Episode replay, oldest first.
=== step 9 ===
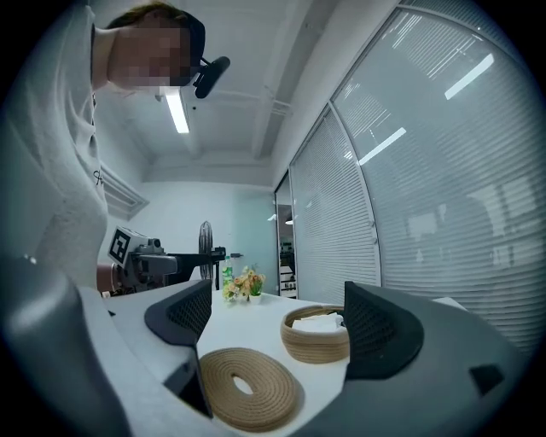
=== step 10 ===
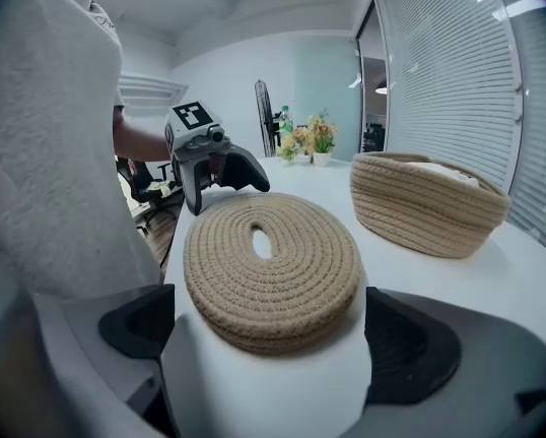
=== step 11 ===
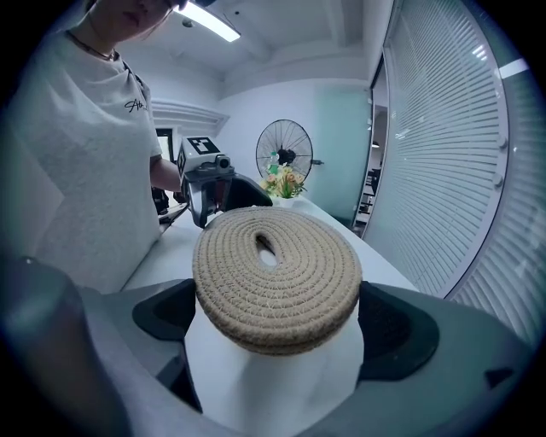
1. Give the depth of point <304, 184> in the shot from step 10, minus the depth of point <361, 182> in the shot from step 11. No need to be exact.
-5 ft
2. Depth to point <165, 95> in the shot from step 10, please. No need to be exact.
about 6 ft
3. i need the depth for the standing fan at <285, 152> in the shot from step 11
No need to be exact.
about 4 ft
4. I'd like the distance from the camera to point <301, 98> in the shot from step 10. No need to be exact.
about 6 ft
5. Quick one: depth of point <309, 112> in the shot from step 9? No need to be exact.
about 4 ft
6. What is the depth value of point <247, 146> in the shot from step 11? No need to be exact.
about 8 ft
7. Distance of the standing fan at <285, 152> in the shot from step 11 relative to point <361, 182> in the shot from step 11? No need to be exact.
about 5 ft
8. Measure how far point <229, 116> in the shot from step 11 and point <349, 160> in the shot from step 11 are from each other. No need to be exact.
about 9 ft
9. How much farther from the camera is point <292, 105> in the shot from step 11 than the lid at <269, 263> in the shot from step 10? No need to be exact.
5 ft
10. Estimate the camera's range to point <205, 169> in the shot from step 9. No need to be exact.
about 8 ft
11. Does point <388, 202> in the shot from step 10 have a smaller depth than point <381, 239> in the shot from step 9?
yes
